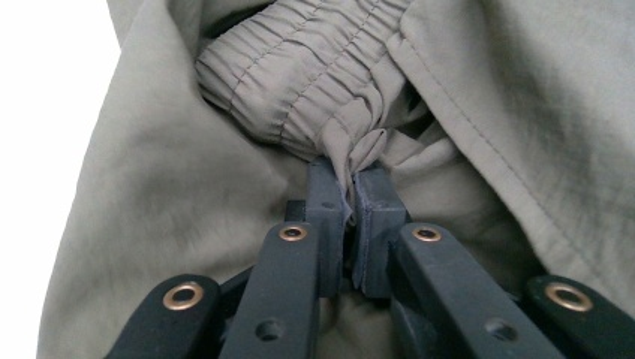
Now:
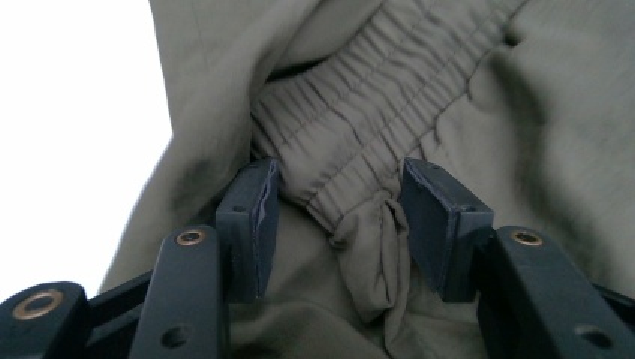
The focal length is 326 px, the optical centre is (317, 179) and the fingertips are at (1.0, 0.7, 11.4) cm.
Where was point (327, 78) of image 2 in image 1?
[276, 14]
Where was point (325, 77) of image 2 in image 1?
[275, 13]
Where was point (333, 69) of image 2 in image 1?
[283, 6]
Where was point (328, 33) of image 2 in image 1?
out of view
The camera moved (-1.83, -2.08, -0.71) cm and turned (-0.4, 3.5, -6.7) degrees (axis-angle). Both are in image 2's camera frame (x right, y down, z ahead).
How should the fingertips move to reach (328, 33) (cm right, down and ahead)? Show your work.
Match in image 1: out of view, so can't triangulate
Estimated depth ~ 11.9 cm
Right of the camera = (x - centre x) * depth / focal length = (328 - 317) * 11.9 / 326 = 0.4 cm
Down from the camera = (y - centre y) * depth / focal length = (33 - 179) * 11.9 / 326 = -5.3 cm
From the fingertips = (right, down, depth) - fingertips = (0.4, -5.3, 11.9) - (1.0, 0.7, 11.4) = (-0.6, -6.0, 0.5) cm
Between the fingers? no
